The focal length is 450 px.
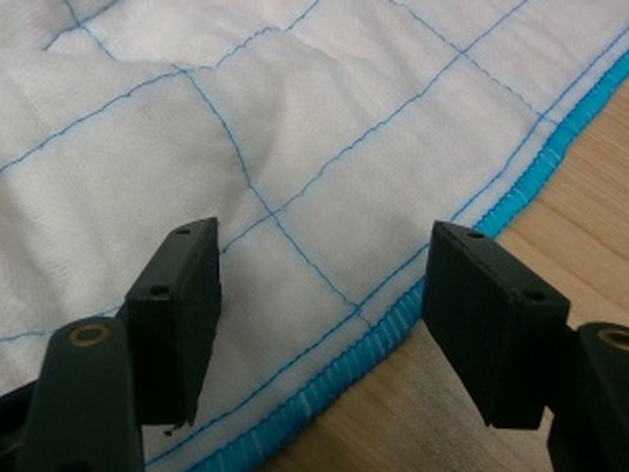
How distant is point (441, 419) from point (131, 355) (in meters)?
0.076

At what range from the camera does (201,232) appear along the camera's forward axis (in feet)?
0.285

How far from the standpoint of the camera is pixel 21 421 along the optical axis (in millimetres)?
61

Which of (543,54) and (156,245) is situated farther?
(543,54)

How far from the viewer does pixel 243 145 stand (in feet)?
0.417

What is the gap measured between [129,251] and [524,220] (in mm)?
110

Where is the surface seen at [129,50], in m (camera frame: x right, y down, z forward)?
(-0.057, -0.057, 0.133)

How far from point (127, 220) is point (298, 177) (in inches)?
1.90

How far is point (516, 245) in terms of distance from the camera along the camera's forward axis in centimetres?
13.1

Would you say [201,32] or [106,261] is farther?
[201,32]

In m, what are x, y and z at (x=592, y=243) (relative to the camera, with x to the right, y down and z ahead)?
(0.081, 0.002, 0.137)

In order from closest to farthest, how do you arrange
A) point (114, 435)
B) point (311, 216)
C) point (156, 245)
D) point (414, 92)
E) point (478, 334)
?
1. point (114, 435)
2. point (478, 334)
3. point (156, 245)
4. point (311, 216)
5. point (414, 92)

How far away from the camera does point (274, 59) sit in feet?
0.465

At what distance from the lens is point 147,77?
12.8cm

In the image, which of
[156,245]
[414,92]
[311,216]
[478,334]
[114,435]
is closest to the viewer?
[114,435]

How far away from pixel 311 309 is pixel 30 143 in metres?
0.088

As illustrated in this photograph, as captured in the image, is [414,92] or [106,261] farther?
[414,92]

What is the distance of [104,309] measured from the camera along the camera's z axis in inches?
3.66

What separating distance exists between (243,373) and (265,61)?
3.73 inches

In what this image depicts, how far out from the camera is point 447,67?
0.155 metres

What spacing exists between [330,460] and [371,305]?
3.8 centimetres

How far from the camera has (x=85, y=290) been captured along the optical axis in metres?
0.098

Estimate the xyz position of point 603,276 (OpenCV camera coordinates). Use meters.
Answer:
(0.081, 0.011, 0.133)
